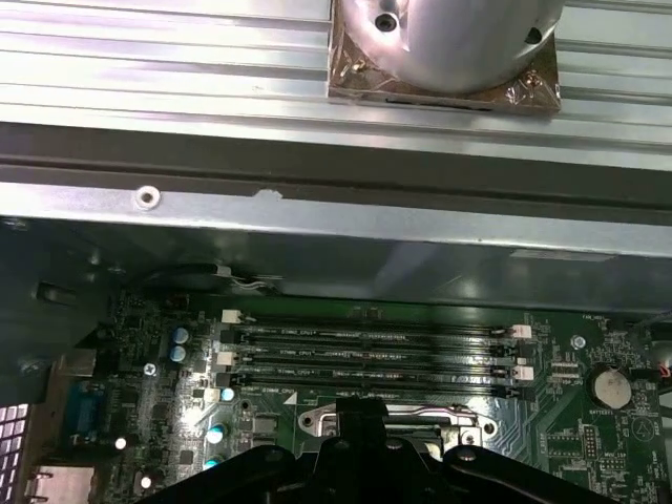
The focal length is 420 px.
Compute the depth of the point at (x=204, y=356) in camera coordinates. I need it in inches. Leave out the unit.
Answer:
8.6
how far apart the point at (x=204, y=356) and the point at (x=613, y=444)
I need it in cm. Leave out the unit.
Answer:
22.3
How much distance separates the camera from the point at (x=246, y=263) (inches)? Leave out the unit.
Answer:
6.6
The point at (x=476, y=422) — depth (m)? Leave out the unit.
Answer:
0.214
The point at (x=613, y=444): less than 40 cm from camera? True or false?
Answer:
true
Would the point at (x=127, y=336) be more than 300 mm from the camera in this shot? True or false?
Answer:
false
